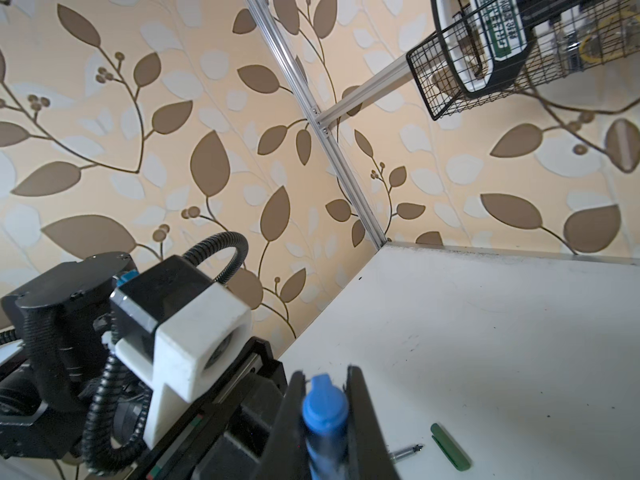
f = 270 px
The camera is separated from the spot at (374, 373) by 51 cm.
From the lens, the spot at (122, 28) is about 58 cm away.
In the depth comparison of the spot at (581, 241) and the spot at (102, 420), the closer one is the spot at (102, 420).
The range from the camera to the spot at (125, 60) is 59 cm.
The distance between the lens and the spot at (231, 140) is 71 cm.
